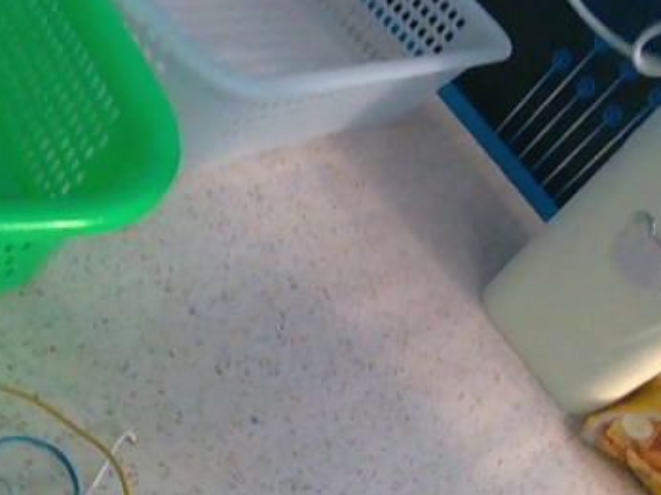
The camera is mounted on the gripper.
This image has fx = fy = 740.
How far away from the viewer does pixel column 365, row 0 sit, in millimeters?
657 mm
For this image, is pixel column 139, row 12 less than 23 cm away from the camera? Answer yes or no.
no
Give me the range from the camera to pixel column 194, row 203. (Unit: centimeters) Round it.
45 cm
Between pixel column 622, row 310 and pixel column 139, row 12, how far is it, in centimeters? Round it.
33 cm
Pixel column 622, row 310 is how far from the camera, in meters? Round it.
0.46 m
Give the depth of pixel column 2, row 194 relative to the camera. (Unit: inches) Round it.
15 in
